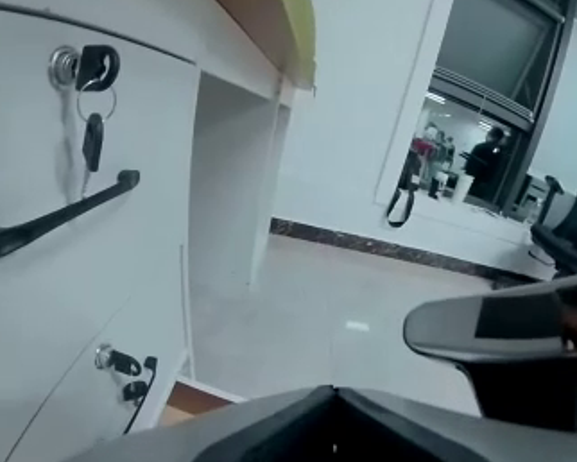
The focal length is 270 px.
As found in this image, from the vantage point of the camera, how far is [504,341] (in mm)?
82

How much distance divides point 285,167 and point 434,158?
958 mm

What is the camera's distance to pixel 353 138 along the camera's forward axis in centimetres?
126.4

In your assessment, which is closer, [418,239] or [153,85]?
[153,85]

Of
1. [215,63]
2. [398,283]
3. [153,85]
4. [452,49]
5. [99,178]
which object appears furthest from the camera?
[452,49]

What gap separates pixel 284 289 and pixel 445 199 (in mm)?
1103

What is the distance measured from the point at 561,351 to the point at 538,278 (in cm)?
211.3

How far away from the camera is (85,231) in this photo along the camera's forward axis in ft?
0.486

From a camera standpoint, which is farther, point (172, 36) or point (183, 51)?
point (183, 51)

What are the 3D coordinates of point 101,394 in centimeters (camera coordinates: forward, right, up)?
(17.1, -14.9, -12.1)

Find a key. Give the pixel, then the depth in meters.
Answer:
[94,133], 0.109 meters

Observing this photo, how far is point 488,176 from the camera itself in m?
1.581

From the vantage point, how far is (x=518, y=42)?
1227 mm

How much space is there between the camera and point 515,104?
1.281 metres

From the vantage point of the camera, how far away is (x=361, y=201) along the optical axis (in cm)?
137.1

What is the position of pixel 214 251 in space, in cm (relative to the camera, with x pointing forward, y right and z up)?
(88.7, -24.5, -6.5)

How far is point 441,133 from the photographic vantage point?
151.4 centimetres

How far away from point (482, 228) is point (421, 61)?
98.2 centimetres
